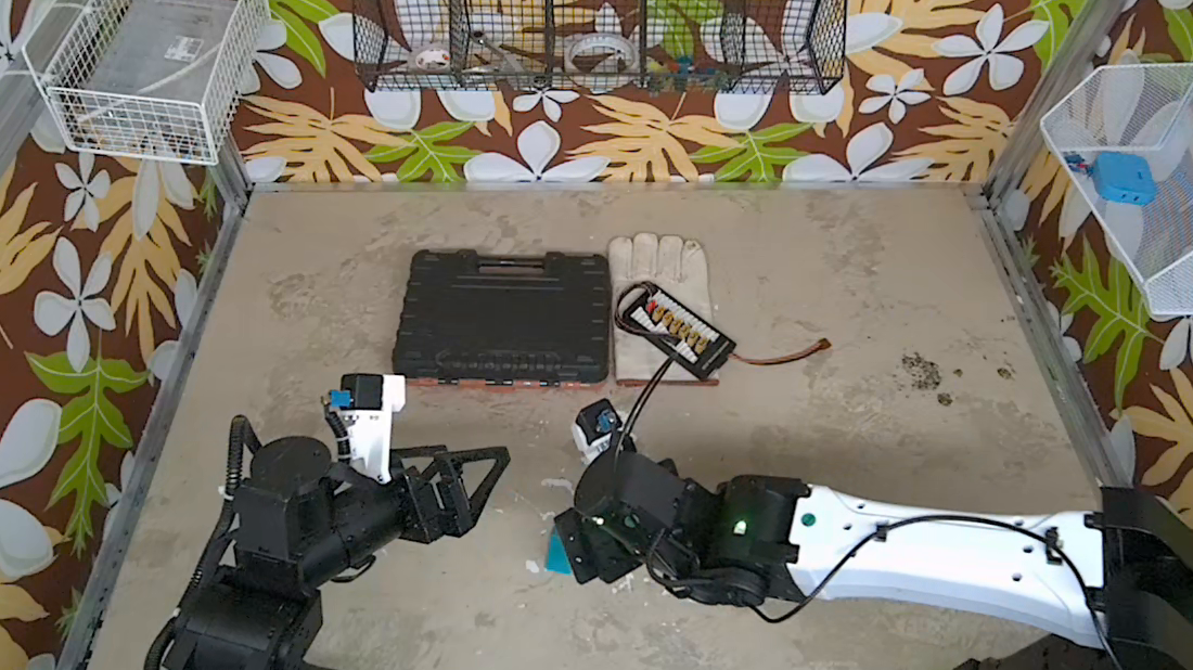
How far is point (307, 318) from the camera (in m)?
1.079
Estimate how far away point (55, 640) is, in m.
0.853
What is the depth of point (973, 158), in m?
1.237
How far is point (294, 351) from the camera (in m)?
1.044
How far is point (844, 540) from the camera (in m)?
0.517
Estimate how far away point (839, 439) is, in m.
0.970
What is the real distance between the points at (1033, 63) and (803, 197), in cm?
35.3
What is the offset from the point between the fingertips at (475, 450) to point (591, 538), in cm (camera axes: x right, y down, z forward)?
10.7, 6.3, -5.5
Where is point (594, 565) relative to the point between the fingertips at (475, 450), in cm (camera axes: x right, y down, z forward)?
11.0, 8.7, -5.5
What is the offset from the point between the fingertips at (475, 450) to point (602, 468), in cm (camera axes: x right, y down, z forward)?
11.4, -1.6, -13.1
